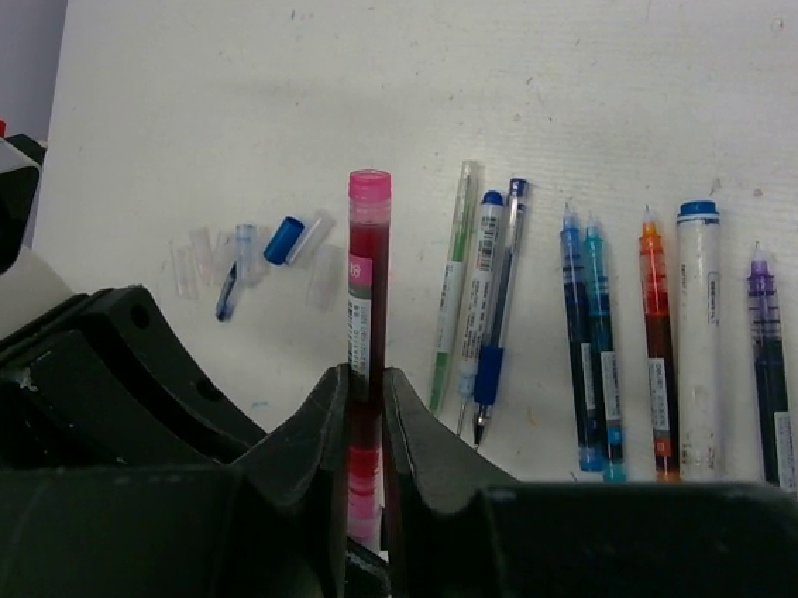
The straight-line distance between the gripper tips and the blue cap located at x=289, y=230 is 22 cm.
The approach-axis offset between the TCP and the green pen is 14 cm.
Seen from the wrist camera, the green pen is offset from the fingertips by 5 cm to the right.
